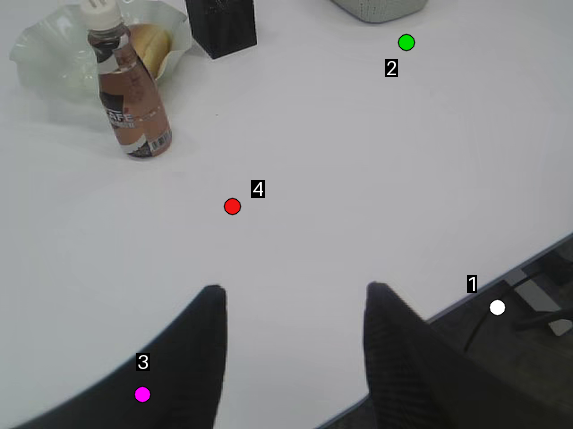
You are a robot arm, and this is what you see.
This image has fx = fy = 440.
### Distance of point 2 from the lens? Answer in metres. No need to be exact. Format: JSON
{"value_m": 0.63}

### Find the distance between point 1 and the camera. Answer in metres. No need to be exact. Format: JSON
{"value_m": 1.21}

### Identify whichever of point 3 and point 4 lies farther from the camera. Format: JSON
{"value": "point 4"}

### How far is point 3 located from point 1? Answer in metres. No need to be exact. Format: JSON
{"value_m": 1.31}

